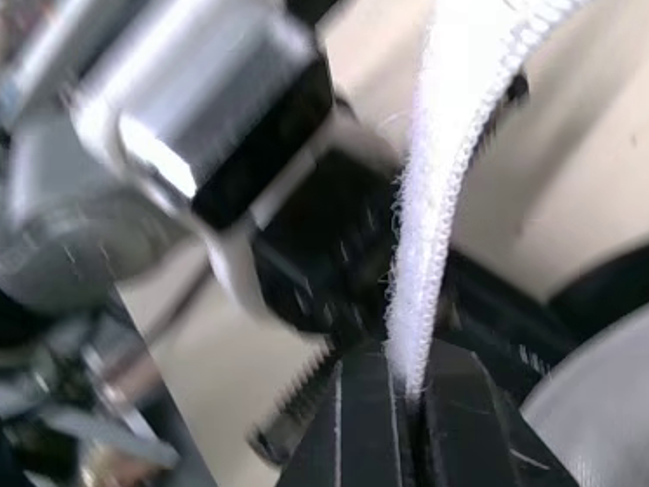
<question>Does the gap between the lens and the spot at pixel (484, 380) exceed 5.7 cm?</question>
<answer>yes</answer>
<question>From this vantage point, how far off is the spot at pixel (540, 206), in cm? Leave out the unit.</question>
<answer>22.4</answer>
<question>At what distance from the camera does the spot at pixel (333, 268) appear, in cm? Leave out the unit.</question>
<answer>16.3</answer>
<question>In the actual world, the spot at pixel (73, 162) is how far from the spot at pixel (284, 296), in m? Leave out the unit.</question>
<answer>0.108</answer>
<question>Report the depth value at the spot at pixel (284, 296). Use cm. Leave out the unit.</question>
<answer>17.8</answer>
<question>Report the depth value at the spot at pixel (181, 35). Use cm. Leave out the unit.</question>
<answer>13.0</answer>
